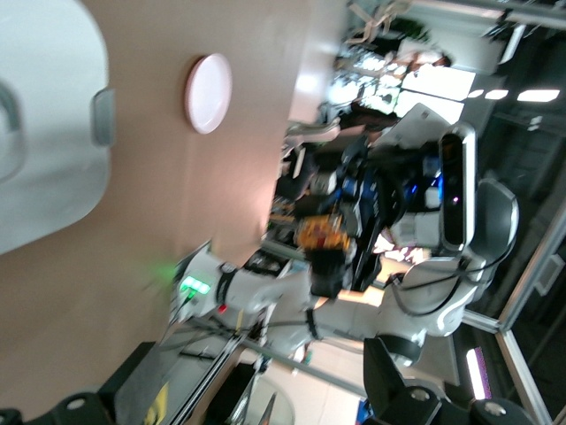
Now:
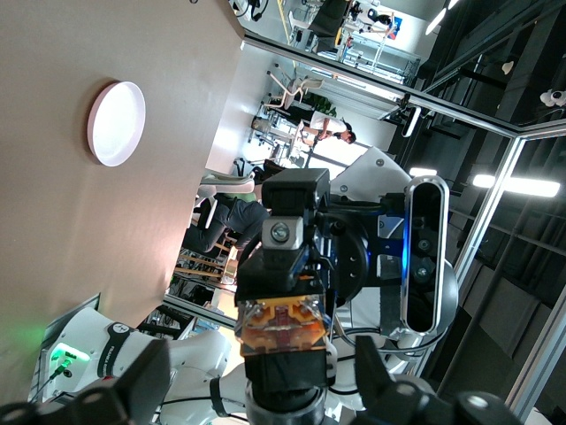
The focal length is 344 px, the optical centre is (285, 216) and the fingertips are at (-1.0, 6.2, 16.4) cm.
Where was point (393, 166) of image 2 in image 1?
[436, 116]
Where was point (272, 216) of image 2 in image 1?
[319, 171]
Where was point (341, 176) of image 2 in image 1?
[394, 128]
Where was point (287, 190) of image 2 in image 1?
[327, 154]
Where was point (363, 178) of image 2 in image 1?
[411, 129]
